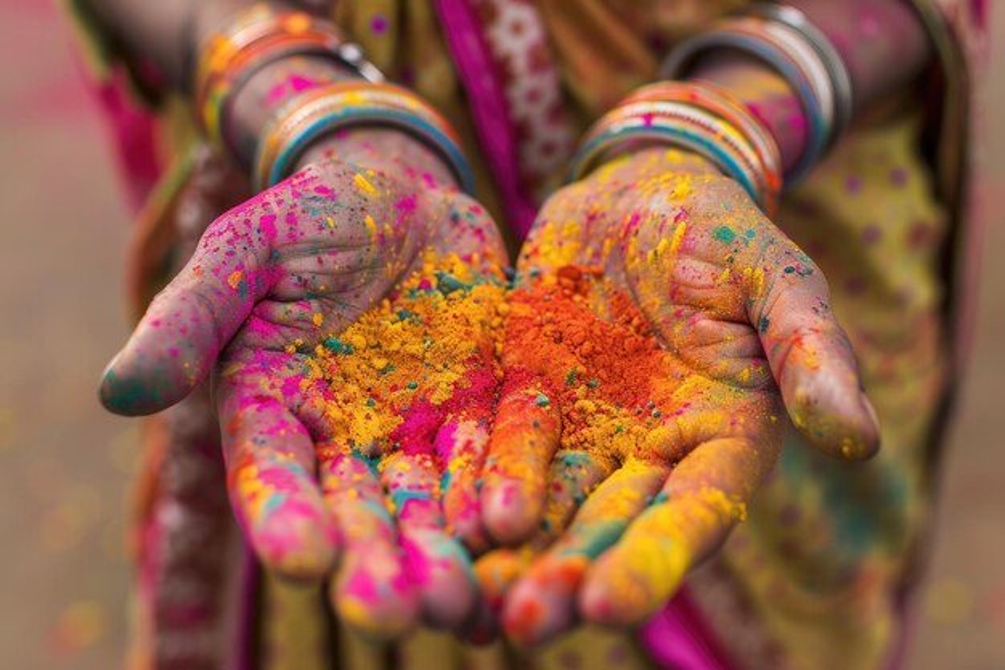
Operator: So how far away from us is the beaded bracelet at pixel (349, 113) in this picture? [centimeters]
Robot: 52.8
Operator: So how far away from us is the surface at (341, 24) in this picture? [centimeters]
Robot: 57.4
Operator: So how far away from us is the surface at (580, 225) in this picture? [centimeters]
Robot: 50.9
Operator: So how far away from us is the surface at (374, 336) in this picture? [centimeters]
Robot: 47.5
Operator: So how far away from us is the surface at (191, 55) in this picture? [centimeters]
Robot: 59.4
Operator: need distance the beaded bracelet at pixel (349, 113) to the surface at (341, 24)
[centimeters]
Robot: 5.8
Operator: Any idea how far the surface at (191, 55) is from the surface at (580, 225)? [centimeters]
Robot: 16.7
